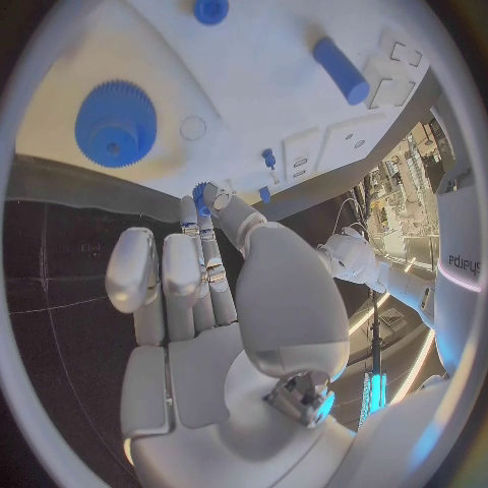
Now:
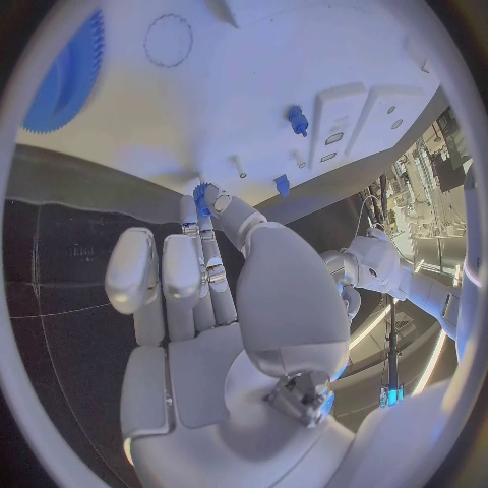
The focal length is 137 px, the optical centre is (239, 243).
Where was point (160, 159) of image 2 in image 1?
[180, 182]
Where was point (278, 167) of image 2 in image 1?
[260, 181]
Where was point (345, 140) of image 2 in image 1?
[311, 162]
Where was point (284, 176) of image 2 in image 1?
[265, 187]
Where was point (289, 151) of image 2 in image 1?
[267, 173]
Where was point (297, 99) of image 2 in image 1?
[268, 145]
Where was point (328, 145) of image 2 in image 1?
[297, 167]
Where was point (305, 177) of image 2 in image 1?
[283, 187]
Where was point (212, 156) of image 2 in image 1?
[213, 179]
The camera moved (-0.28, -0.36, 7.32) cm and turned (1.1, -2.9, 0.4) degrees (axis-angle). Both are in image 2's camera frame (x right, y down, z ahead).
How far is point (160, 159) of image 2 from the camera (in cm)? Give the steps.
Same point in image 1: (180, 182)
Lens distortion: too large to triangulate
Depth by eye ≈ 9.8 cm
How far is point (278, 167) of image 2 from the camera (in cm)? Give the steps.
Same point in image 1: (260, 181)
Lens distortion: too large to triangulate
Depth by eye ≈ 17.1 cm
